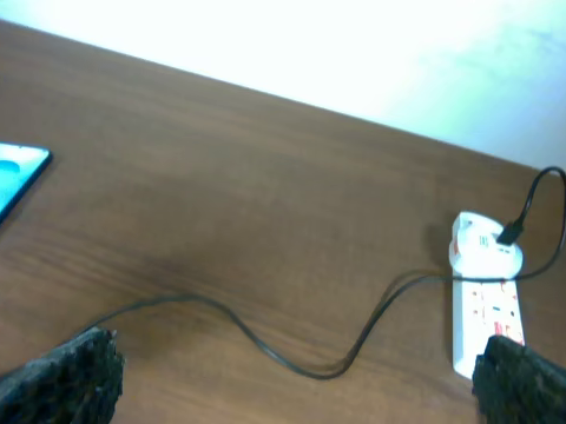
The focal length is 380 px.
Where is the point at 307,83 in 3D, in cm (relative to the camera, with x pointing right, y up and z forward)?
(4.1, 21.2, 62.5)

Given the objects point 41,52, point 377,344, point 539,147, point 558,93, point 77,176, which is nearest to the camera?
point 377,344

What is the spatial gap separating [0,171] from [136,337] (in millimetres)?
267

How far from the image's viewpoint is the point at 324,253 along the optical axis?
0.433 metres

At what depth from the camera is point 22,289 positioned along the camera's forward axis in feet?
1.188

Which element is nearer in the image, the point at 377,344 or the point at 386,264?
the point at 377,344

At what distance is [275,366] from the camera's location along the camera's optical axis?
1.116 ft

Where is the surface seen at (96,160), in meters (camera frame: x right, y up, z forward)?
(-0.233, 0.064, 0.489)

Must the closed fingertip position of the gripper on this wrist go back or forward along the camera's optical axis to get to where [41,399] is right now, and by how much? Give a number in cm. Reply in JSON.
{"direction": "back", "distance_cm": 2.4}

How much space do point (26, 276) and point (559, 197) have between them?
70.3cm

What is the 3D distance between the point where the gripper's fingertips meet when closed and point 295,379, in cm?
26.5

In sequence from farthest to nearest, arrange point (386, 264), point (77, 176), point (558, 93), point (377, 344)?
point (558, 93), point (77, 176), point (386, 264), point (377, 344)

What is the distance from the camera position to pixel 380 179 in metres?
0.535

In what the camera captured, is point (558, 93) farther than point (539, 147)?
No

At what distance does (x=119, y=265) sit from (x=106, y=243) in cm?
3.4

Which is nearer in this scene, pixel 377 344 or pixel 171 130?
pixel 377 344

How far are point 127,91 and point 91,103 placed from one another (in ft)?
0.194

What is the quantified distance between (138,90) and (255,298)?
408 mm

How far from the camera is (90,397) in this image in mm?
85

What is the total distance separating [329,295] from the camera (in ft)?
1.304

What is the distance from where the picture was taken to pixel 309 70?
0.608 metres

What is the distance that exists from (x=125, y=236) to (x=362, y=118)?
41.8 centimetres

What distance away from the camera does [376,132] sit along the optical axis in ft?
2.020

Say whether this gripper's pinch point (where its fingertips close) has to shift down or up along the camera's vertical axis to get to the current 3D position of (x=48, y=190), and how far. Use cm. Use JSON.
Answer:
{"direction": "up", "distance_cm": 6.0}

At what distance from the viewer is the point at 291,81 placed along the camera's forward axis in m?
0.630

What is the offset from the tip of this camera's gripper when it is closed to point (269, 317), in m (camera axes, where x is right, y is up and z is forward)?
(-0.017, -0.068, 0.278)

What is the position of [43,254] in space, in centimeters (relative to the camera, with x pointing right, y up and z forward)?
(-23.7, -4.3, 38.9)
